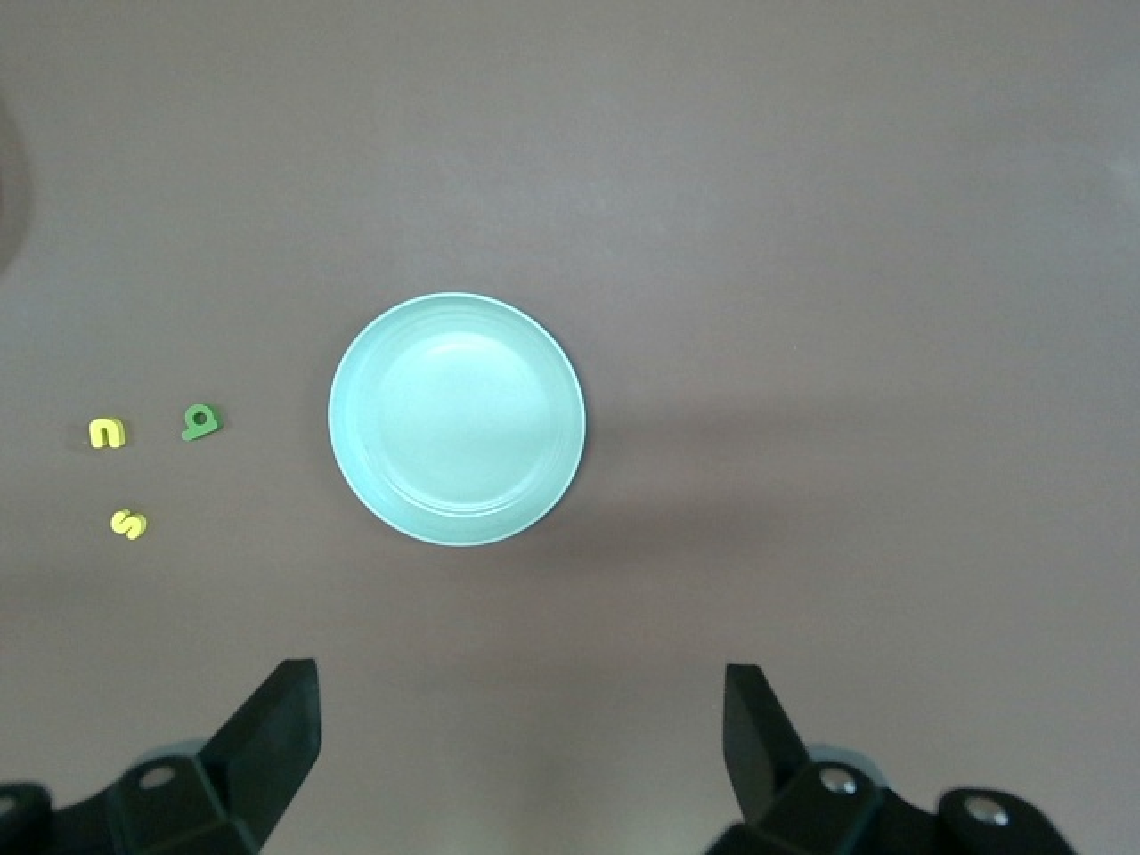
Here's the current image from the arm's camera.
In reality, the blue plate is 199 millimetres wide.
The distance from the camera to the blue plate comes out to 552 millimetres.
